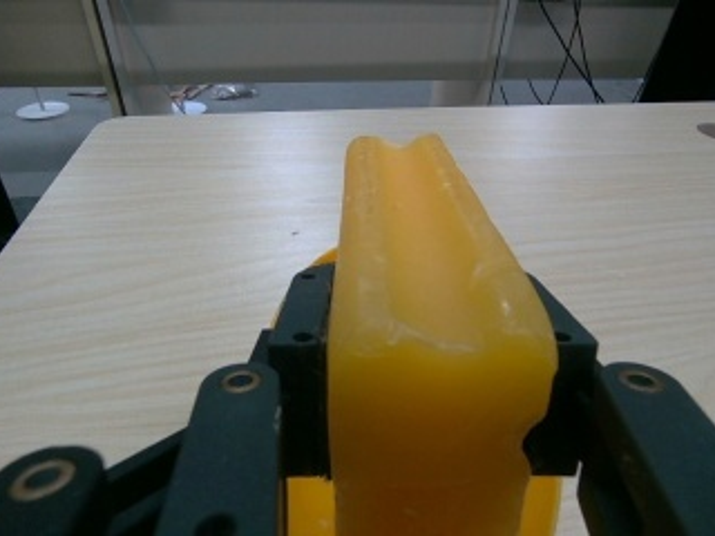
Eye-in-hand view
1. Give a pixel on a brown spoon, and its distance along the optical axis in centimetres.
I don't see any brown spoon in this image.
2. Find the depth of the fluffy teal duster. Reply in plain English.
I can't tell, because I don't see any fluffy teal duster.
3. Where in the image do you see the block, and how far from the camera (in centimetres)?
<423, 235>, 9.1 cm
